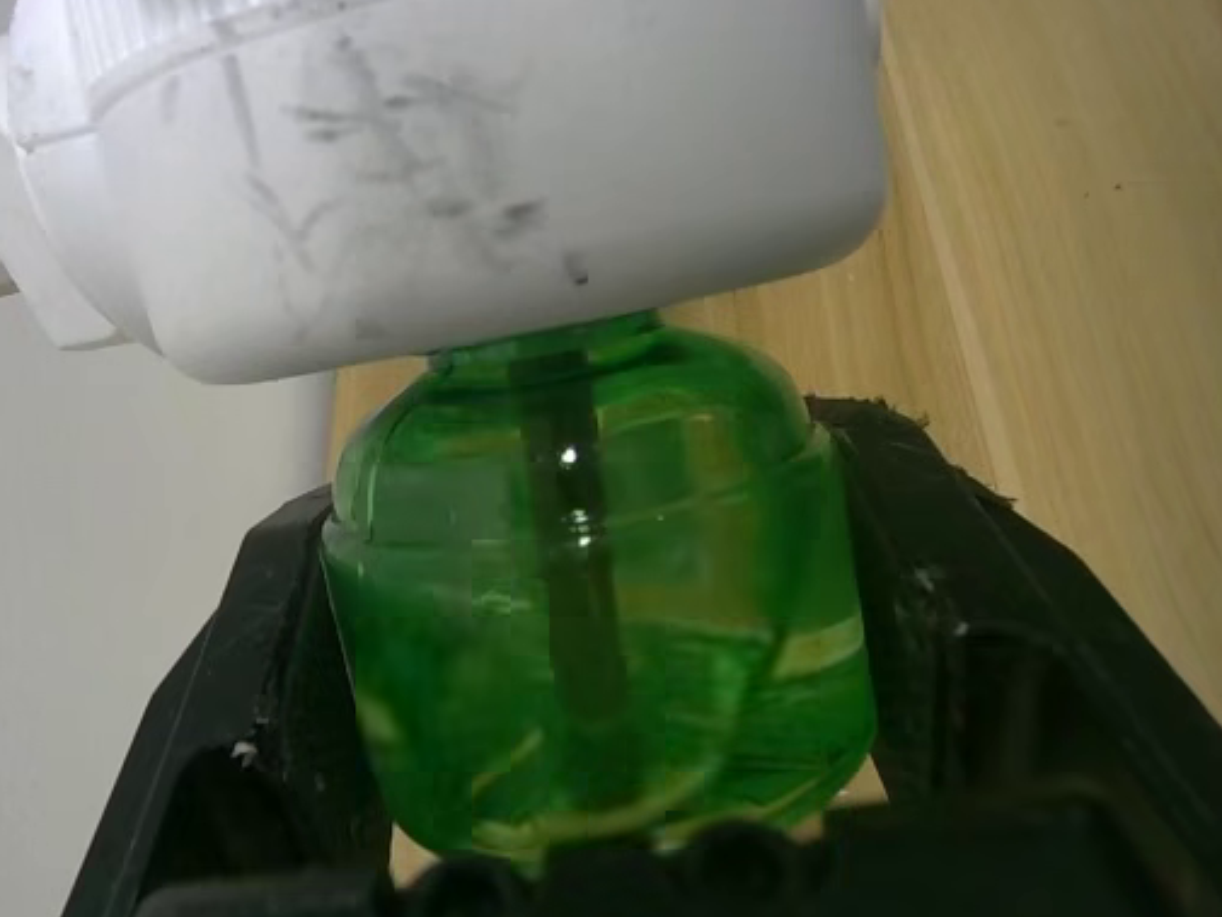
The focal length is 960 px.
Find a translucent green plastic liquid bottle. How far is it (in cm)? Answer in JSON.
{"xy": [589, 538], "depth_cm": 6.7}
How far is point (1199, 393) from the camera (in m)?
0.19
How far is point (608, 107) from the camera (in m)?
0.06
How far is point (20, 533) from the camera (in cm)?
21.7
